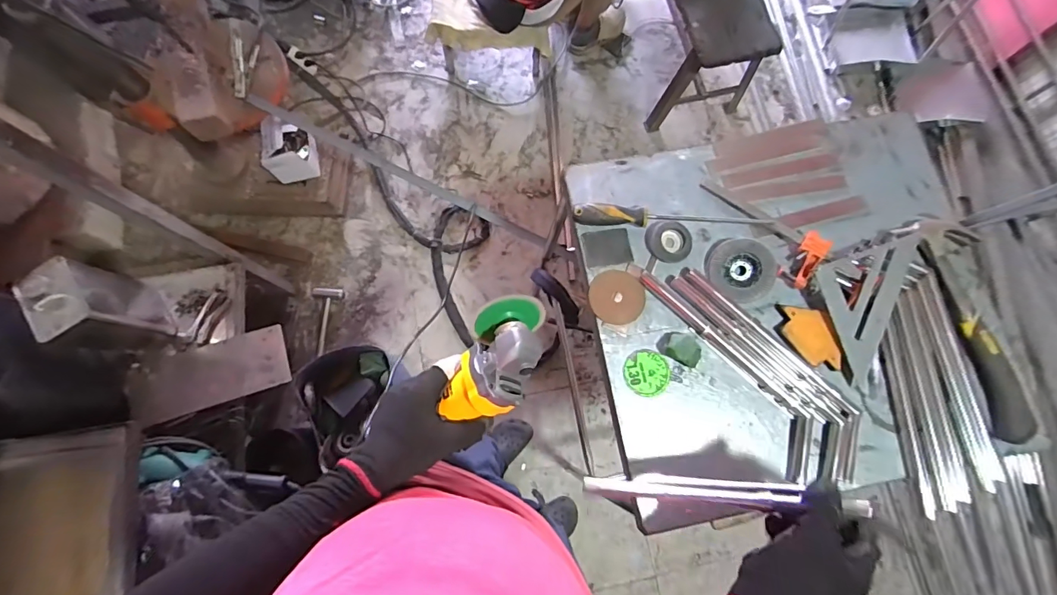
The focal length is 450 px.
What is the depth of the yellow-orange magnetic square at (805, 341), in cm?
66.0
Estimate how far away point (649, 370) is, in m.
0.655
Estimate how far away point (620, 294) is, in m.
0.673
